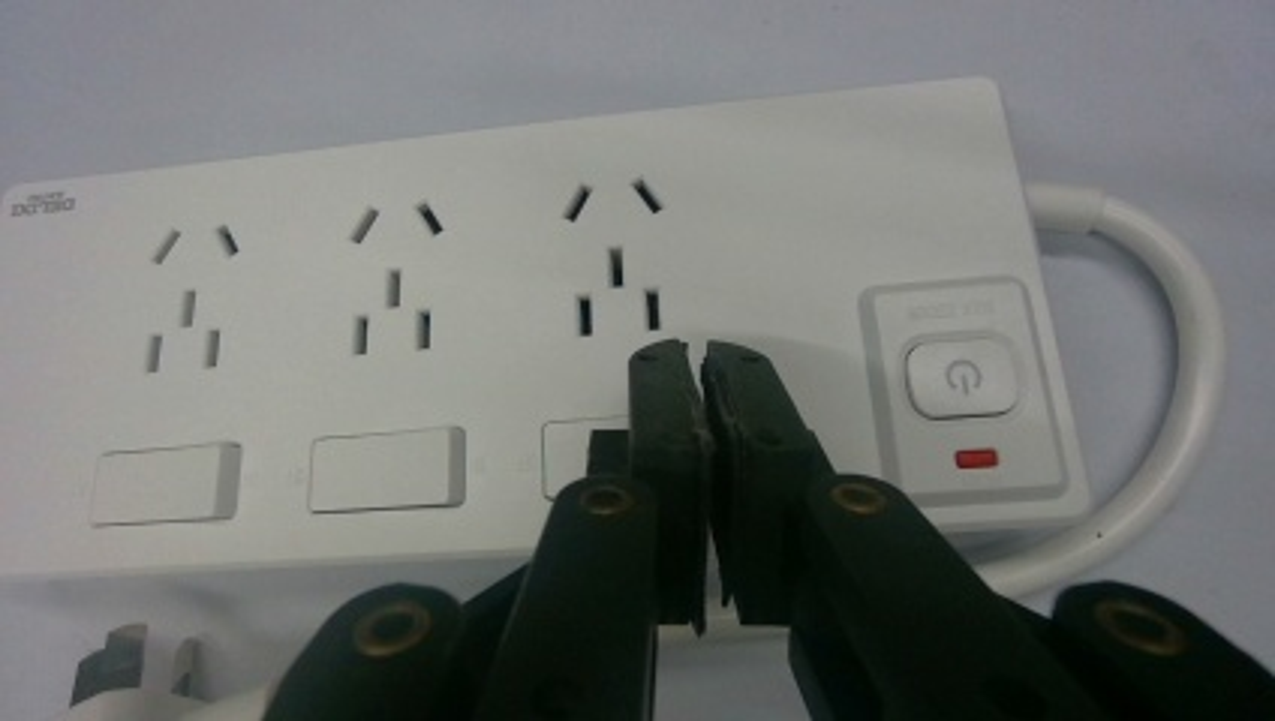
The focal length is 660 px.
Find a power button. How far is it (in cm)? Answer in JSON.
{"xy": [963, 380], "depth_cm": 10.9}
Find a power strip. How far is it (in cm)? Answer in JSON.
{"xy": [326, 331], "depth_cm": 12.7}
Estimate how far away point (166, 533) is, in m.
0.121
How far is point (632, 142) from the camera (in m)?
0.130
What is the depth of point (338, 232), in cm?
13.2
